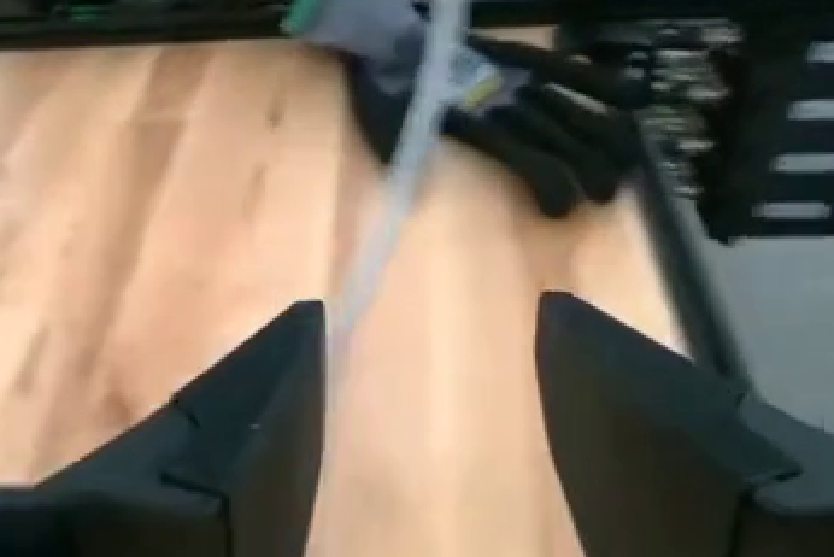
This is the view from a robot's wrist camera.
Q1. If I wanted my jaws lined up with the dark work glove located at (536, 116), how far would I slide sideways? Measure in m. Number only. Positive means right.
A1. +0.072

Q2. Would the hand remain short of the dark work glove located at (536, 116) following a 0.1 m forward move along its axis? True or false?
A2. true

